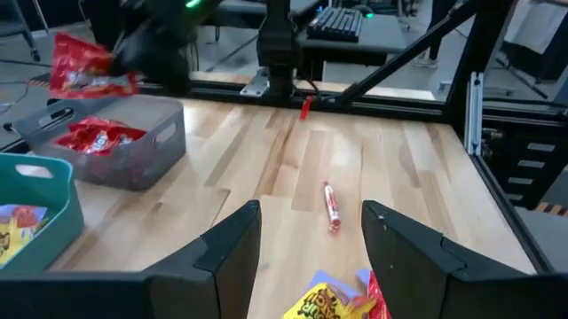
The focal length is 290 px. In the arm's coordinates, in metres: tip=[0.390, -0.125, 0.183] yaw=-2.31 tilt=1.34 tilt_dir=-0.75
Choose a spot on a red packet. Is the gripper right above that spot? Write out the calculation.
Red packet: pixel (80, 81)
Where the gripper would land: below the picture
Error right in the picture ~ -0.234 m
Error up in the picture ~ 0.226 m
Picture right, in the arm's axes = (cos(yaw), sin(yaw)) = (cos(-2.31), sin(-2.31)) = (-0.674, -0.739)
Picture up, in the arm's axes = (-sin(yaw), cos(yaw)) = (0.739, -0.674)
Move = error right * picture right + error up * picture up = -0.234 * (-0.674, -0.739) + 0.226 * (0.739, -0.674) = (0.325, 0.021) m
New position = tip + move = (0.390, -0.125) + (0.325, 0.021) = (0.715, -0.104) m
Distance to move = sqrt(0.325**2 + 0.021**2) = 0.326 m
Lined up (within 0.02 m)? 0.326 >= 0.02, so no
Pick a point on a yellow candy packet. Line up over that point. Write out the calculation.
Yellow candy packet: pixel (324, 304)
Where the gripper would land: below the picture
Error right in the picture ~ 0.033 m
Error up in the picture ~ 0.060 m
Picture right, in the arm's axes = (cos(yaw), sin(yaw)) = (cos(-2.31), sin(-2.31)) = (-0.674, -0.739)
Picture up, in the arm's axes = (-sin(yaw), cos(yaw)) = (0.739, -0.674)
Move = error right * picture right + error up * picture up = 0.033 * (-0.674, -0.739) + 0.060 * (0.739, -0.674) = (0.022, -0.065) m
New position = tip + move = (0.390, -0.125) + (0.022, -0.065) = (0.412, -0.190) m
Distance to move = sqrt(0.022**2 + (-0.065)**2) = 0.069 m
Lined up to begin with (within 0.02 m)? 0.069 >= 0.02, so no
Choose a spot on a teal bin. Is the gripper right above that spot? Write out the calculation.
Teal bin: pixel (48, 191)
Where the gripper would land: below the picture
Error right in the picture ~ -0.284 m
Error up in the picture ~ 0.181 m
Picture right, in the arm's axes = (cos(yaw), sin(yaw)) = (cos(-2.31), sin(-2.31)) = (-0.674, -0.739)
Picture up, in the arm's axes = (-sin(yaw), cos(yaw)) = (0.739, -0.674)
Move = error right * picture right + error up * picture up = -0.284 * (-0.674, -0.739) + 0.181 * (0.739, -0.674) = (0.325, 0.088) m
New position = tip + move = (0.390, -0.125) + (0.325, 0.088) = (0.715, -0.037) m
Distance to move = sqrt(0.325**2 + 0.088**2) = 0.337 m
Lined up (within 0.02 m)? 0.337 >= 0.02, so no
